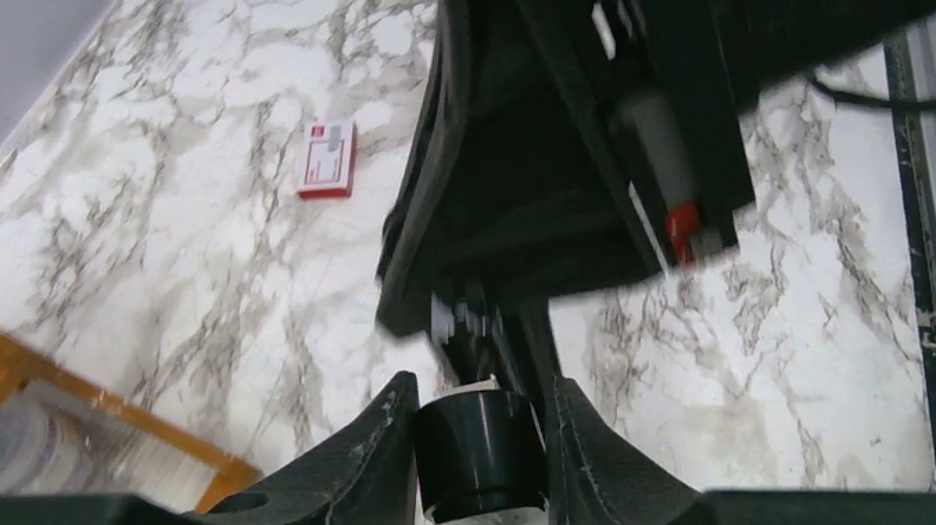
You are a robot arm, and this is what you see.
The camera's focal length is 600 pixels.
How wide is the red-and-white box at pixel column 327, row 162 where the fingers would close on it, in centimeters? Return JSON. -> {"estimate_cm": 3.7}
How far into the scene is the black round stub at pixel column 480, row 453, counting from the camera, in centimeters? Return JSON. -> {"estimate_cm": 12.5}
